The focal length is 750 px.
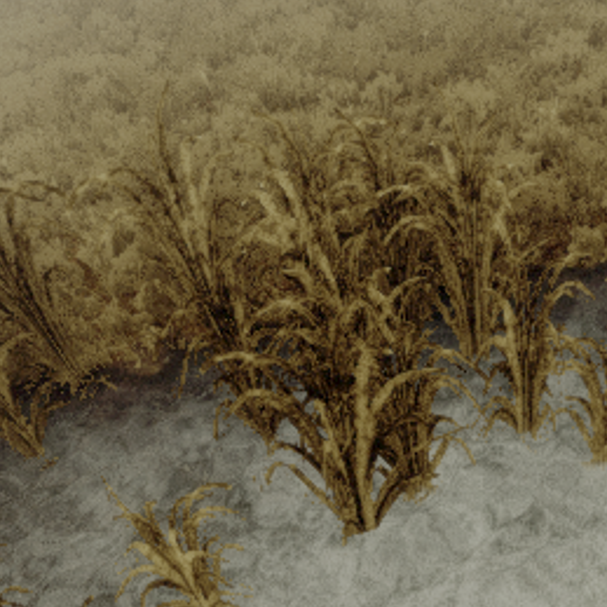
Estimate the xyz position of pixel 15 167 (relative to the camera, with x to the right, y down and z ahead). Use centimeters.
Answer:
(-311, -149, 849)

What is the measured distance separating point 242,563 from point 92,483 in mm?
1326

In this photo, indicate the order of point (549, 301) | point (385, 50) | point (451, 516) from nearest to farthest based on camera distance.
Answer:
point (549, 301) → point (451, 516) → point (385, 50)

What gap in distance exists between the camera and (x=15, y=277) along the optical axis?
17.8 feet

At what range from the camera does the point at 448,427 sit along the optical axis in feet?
16.6

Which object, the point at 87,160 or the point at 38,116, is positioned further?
the point at 38,116

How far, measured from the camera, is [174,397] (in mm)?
5755

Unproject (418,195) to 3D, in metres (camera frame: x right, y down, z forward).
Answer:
(0.69, -0.63, 4.36)

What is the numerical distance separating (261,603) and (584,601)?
1827mm

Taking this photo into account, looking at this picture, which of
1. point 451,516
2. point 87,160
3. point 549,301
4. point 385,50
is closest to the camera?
point 549,301

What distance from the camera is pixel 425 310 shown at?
513cm

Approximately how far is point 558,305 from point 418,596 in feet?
8.15

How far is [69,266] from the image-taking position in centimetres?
696

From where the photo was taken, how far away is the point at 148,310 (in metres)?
6.38

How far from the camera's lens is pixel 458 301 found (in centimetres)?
485

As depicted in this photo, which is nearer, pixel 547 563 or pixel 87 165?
pixel 547 563

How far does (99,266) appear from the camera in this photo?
22.7ft

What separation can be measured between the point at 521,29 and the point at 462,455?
635 cm

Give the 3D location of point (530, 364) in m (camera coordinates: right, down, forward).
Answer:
(1.35, 0.36, 4.30)

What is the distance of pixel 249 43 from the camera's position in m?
9.99

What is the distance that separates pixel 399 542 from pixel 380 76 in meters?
5.33

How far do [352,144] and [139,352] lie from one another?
2663 millimetres

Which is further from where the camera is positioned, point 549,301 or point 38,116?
point 38,116
